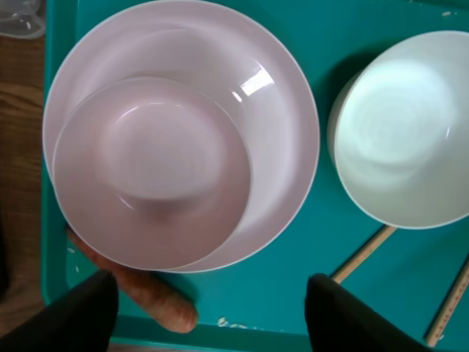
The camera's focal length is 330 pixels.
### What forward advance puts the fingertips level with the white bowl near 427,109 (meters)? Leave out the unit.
0.160

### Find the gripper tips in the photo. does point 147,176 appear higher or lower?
higher

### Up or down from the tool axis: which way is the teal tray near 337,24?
up

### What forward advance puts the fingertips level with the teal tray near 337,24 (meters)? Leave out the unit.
0.177

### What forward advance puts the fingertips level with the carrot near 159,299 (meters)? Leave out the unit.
0.108

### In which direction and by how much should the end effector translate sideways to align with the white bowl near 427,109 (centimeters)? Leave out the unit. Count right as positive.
15.5

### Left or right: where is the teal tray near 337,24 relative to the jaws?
right

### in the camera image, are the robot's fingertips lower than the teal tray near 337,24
yes

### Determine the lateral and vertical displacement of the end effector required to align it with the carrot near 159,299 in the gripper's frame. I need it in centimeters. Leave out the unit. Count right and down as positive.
[-4.0, 12.4]

